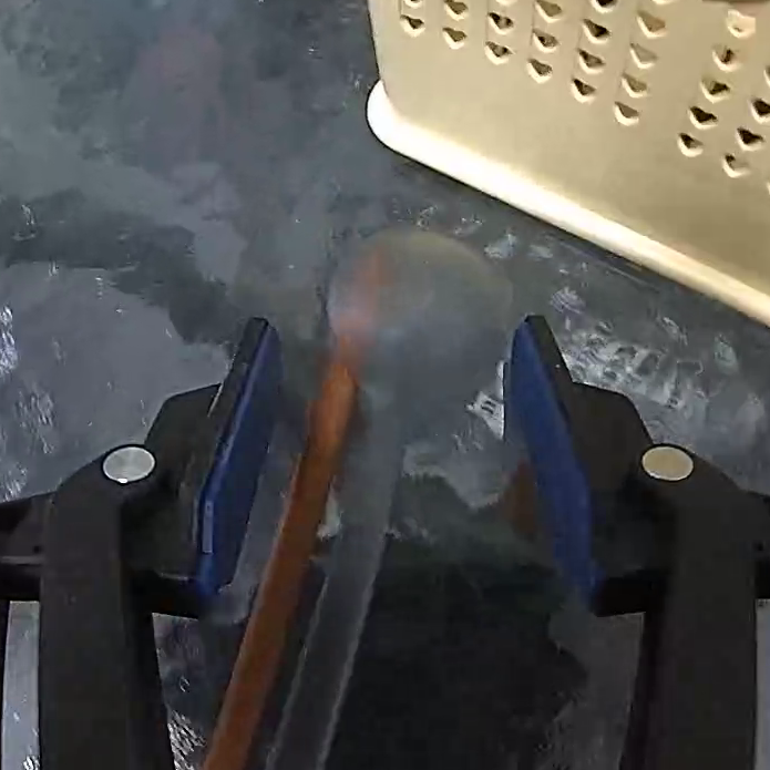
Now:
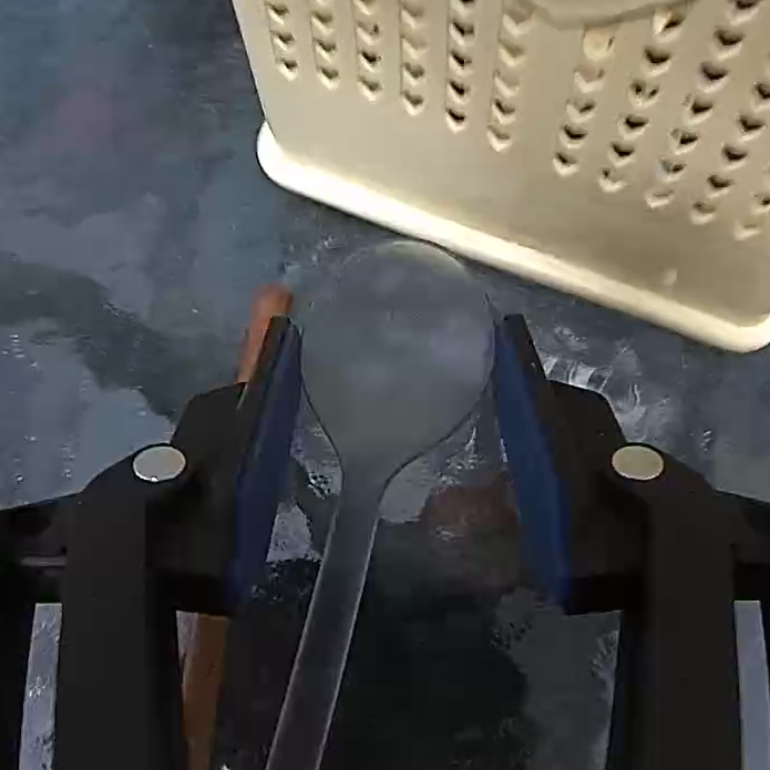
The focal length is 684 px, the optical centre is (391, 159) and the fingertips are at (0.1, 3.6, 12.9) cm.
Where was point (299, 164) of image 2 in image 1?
[411, 126]
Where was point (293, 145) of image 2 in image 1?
[407, 106]
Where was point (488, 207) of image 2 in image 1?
[603, 186]
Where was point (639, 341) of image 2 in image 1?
[739, 337]
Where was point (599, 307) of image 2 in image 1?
[704, 298]
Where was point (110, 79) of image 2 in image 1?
[216, 27]
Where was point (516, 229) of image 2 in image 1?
[629, 211]
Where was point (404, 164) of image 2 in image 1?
[523, 134]
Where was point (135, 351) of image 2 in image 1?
[223, 304]
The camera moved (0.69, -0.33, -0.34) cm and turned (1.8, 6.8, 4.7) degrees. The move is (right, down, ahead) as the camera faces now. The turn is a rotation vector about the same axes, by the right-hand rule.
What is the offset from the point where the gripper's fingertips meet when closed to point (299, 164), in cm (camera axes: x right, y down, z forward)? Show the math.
In image 1: (411, 126)
Lens distortion: small
Corrected for the turn = (411, 126) rotated by (-1.8, -6.8, -4.7) degrees = (328, 149)
Parallax in x = 328 − 299 = 29 px
Pixels from centre = 328 − 391 = -63 px
Depth = (focal length × move right − pixels from centre × move ahead) / parallax = (684 × 0.69 − (-63) × (-0.34)) / 29 = (471.96 − 21.42) / 29 = 450.54 / 29 = 15.5 cm
Right of the camera = (x − centre x) × depth / focal length = (299 − 391) × 15.5 / 684 = -2.1 cm
Down from the camera = (y − centre y) × depth / focal length = (164 − 159) × 15.5 / 684 = 0.1 cm
From the fingertips = (right, down, depth) − fingertips = (-2.1, 0.1, 15.5) − (0.1, 3.6, 12.9) = (-2.2, -3.5, 2.6) cm
Between the fingers? no
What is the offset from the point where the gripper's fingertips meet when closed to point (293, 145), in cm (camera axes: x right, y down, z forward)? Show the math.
In image 1: (407, 106)
Lens distortion: small
Corrected for the turn = (407, 106) rotated by (-1.8, -6.8, -4.7) degrees = (322, 130)
Parallax in x = 322 − 293 = 29 px
Pixels from centre = 322 − 391 = -69 px
Depth = (focal length × move right − pixels from centre × move ahead) / parallax = (684 × 0.69 − (-69) × (-0.34)) / 29 = (471.96 − 23.46) / 29 = 448.5 / 29 = 15.5 cm
Right of the camera = (x − centre x) × depth / focal length = (293 − 391) × 15.5 / 684 = -2.2 cm
Down from the camera = (y − centre y) × depth / focal length = (145 − 159) × 15.5 / 684 = -0.3 cm
From the fingertips = (right, down, depth) − fingertips = (-2.2, -0.3, 15.5) − (0.1, 3.6, 12.9) = (-2.3, -3.9, 2.6) cm
Between the fingers? no
